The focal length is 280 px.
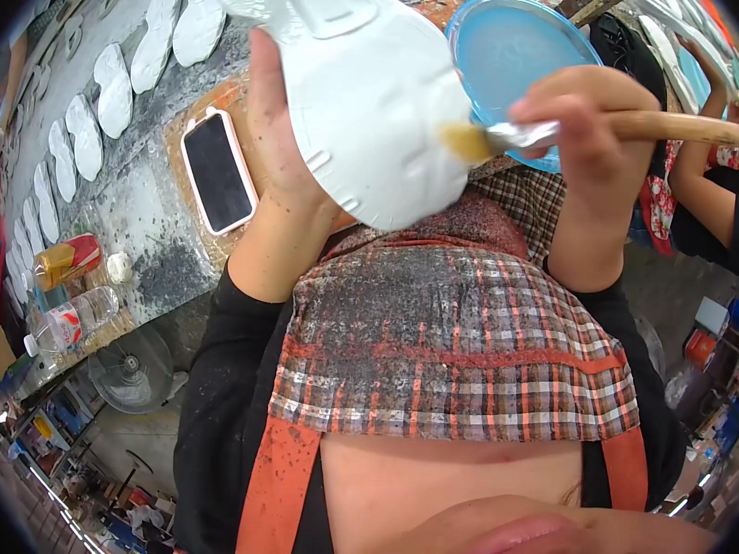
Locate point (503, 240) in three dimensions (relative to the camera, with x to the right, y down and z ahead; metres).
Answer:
(0.161, -0.043, 0.313)

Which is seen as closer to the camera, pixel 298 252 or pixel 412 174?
pixel 412 174

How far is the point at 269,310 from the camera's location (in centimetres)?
25.5

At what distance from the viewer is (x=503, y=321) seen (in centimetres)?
17.9

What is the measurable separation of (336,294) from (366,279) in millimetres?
24

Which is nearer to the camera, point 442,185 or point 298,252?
point 442,185

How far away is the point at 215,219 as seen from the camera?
313mm

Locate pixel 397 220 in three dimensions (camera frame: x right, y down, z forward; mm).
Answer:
(18, -36, 177)

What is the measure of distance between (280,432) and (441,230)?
0.264m

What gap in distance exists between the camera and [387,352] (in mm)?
166

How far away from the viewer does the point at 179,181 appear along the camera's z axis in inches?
12.32

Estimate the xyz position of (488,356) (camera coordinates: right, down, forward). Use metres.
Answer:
(0.075, 0.051, 0.164)

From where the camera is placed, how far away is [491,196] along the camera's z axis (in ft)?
1.368

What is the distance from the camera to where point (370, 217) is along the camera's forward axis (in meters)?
0.172

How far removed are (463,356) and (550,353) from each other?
0.060 m

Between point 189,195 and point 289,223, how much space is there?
247 mm

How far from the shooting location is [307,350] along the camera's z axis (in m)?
0.179

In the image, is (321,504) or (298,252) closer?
(321,504)

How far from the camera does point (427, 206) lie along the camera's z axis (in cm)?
17.4

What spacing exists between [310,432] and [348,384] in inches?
1.51

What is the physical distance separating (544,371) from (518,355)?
0.071 ft
